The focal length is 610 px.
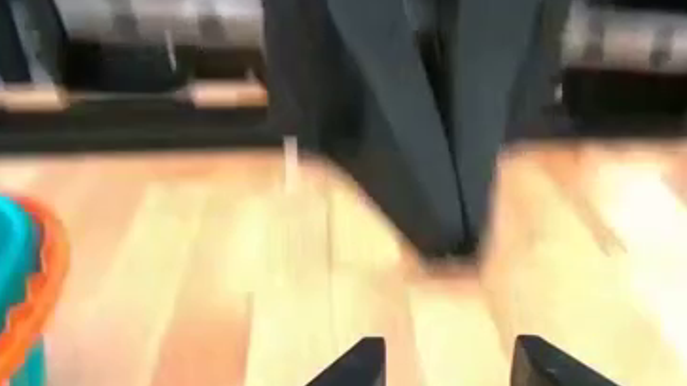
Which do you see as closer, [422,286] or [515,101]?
[515,101]

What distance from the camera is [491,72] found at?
12.7 cm

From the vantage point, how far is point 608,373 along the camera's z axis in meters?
0.310

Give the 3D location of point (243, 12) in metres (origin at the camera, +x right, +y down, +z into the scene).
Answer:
(-0.025, -0.045, 0.162)

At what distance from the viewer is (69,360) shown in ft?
1.083

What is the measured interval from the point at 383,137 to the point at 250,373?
8.92 inches

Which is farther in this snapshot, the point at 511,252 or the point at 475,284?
the point at 511,252

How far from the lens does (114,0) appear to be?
161 millimetres

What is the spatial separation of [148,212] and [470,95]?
0.383 meters

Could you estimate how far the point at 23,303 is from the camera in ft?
0.786

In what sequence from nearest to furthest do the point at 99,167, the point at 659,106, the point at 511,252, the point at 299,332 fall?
the point at 659,106
the point at 299,332
the point at 511,252
the point at 99,167

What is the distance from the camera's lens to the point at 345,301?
369mm

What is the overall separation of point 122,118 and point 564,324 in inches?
17.10

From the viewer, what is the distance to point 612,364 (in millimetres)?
315

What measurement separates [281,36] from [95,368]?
0.246 meters

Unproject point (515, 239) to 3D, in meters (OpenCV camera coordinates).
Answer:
(0.123, 0.033, 0.427)

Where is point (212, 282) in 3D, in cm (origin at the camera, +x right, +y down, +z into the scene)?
(-8.1, 5.7, 38.8)

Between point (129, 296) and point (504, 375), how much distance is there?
22.7cm

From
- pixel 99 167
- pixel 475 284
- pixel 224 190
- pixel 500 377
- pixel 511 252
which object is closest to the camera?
pixel 500 377

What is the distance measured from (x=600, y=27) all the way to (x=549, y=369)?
0.116 meters

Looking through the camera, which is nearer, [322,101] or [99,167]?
[322,101]

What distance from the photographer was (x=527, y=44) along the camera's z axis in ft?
0.433

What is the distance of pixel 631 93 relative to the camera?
0.614 ft
